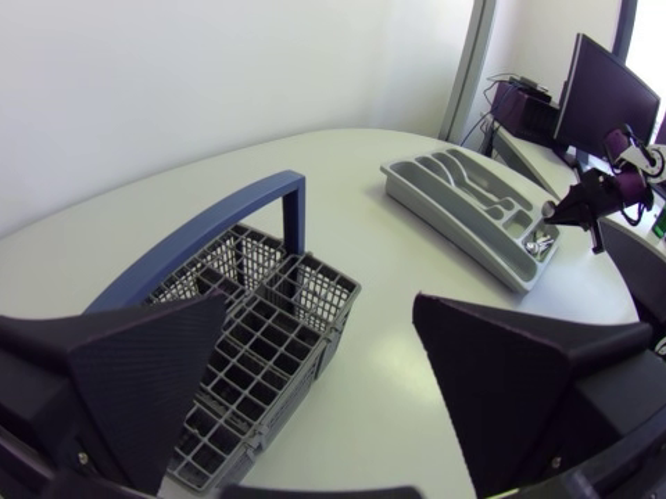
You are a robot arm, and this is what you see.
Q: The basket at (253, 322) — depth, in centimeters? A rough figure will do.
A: About 24 cm.
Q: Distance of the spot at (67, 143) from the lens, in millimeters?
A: It's roughly 398 mm from the lens.
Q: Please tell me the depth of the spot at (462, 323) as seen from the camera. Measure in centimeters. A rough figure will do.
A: About 8 cm from the camera.
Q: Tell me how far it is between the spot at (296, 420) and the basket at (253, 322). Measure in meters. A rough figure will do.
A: Roughly 0.13 m.
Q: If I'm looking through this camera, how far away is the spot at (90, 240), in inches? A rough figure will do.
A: About 16 in.
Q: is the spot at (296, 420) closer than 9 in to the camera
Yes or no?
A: no
